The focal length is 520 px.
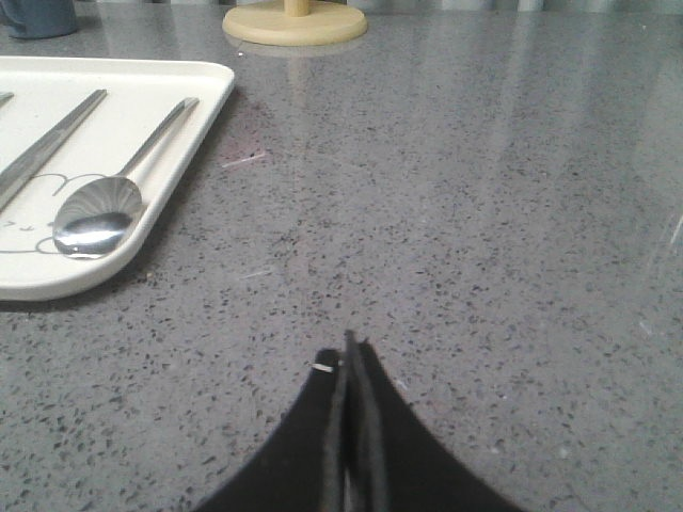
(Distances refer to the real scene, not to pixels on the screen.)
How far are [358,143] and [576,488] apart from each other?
227 millimetres

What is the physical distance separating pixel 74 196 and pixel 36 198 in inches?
1.45

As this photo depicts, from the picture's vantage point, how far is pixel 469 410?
0.166 metres

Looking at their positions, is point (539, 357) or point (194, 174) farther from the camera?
point (194, 174)

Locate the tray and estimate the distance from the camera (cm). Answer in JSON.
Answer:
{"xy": [130, 243], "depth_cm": 21.1}

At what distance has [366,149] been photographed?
1.043ft

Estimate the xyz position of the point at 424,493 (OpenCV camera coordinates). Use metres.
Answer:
(0.010, 0.030, 0.064)

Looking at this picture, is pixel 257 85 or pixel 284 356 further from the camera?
pixel 257 85

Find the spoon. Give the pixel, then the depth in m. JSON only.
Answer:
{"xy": [108, 208], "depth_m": 0.239}

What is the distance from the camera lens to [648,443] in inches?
6.19

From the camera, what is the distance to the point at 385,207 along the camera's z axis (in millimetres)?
263

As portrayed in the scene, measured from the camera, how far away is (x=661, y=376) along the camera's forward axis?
178mm

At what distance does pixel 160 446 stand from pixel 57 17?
19.62 inches

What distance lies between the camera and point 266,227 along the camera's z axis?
0.248 meters

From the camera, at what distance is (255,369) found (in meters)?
0.178

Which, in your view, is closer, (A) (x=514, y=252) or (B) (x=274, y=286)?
(B) (x=274, y=286)

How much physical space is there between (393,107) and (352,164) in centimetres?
9.5

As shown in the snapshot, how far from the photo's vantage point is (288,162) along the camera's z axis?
0.992 ft

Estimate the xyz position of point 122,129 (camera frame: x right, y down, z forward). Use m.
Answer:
(-0.136, -0.072, 0.334)
